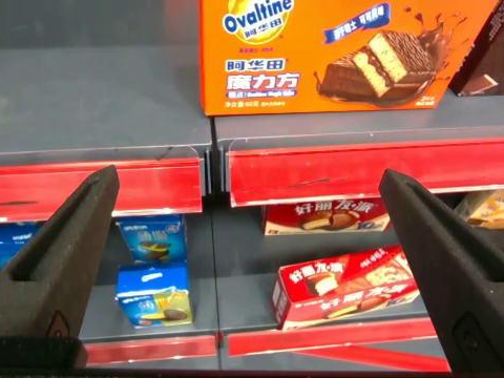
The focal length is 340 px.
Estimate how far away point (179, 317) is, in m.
0.542
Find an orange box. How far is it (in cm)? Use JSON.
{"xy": [320, 56], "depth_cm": 21.7}
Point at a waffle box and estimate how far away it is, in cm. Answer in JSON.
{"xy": [337, 288], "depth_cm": 48.4}
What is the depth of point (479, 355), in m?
0.075
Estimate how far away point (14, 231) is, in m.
0.517
